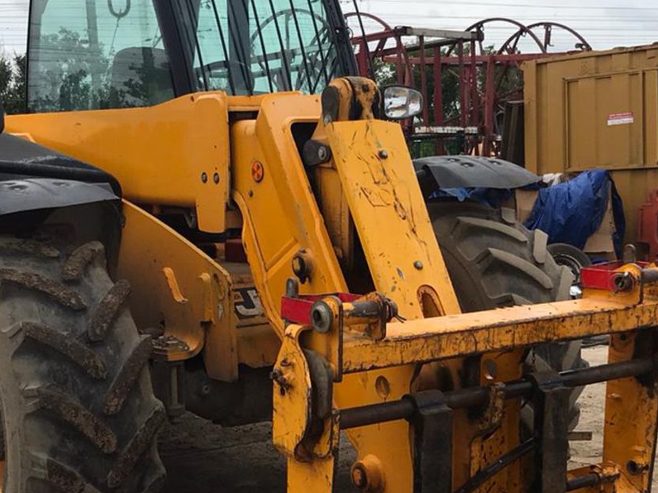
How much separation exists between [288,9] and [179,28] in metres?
0.55

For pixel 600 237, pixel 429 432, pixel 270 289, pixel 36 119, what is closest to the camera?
pixel 429 432

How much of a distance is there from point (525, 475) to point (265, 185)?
1239mm

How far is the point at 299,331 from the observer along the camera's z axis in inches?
121

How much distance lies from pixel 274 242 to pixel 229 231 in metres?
0.32

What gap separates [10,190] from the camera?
3.84 metres

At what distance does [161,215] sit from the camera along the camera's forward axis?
4478mm

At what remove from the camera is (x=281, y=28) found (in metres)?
4.59

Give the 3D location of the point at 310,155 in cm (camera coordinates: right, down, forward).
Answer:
(-6, -29, 382)

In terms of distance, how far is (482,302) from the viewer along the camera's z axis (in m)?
4.27

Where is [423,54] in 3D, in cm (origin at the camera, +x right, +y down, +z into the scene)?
(94, -192, 1193)

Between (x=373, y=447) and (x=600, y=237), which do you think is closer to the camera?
(x=373, y=447)

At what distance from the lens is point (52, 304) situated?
363cm

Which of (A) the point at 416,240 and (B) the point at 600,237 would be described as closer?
(A) the point at 416,240

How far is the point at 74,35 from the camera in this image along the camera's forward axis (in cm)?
473

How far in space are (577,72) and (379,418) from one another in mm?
10517

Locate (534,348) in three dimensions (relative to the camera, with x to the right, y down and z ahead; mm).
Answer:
(650, 323, 3750)

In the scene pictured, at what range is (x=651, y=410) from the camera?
3.83 metres

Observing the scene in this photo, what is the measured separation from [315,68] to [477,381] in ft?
5.44

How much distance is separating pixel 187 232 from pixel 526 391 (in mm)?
1493

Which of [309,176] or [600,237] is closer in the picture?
[309,176]

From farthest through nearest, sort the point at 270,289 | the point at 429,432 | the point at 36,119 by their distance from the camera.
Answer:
the point at 36,119
the point at 270,289
the point at 429,432

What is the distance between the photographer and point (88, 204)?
4050 mm
